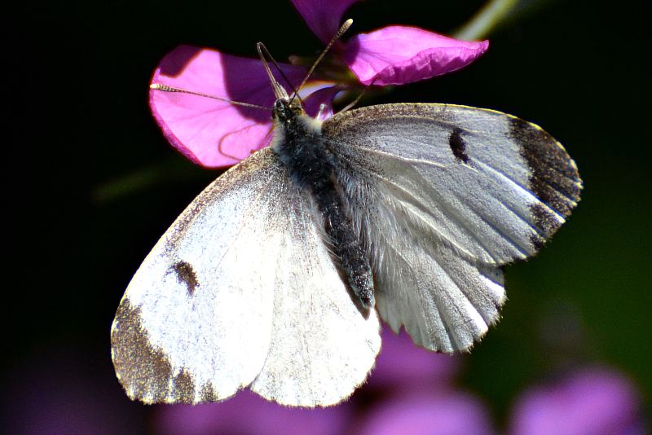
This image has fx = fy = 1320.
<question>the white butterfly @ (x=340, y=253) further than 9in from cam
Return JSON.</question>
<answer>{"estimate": false}</answer>
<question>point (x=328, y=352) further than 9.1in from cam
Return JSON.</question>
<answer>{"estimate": false}</answer>
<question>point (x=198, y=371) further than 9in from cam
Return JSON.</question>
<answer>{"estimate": false}</answer>
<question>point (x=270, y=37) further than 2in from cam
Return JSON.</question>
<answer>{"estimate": true}</answer>
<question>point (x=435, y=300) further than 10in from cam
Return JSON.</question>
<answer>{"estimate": false}</answer>
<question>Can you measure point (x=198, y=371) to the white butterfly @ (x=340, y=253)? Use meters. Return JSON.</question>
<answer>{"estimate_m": 0.016}</answer>
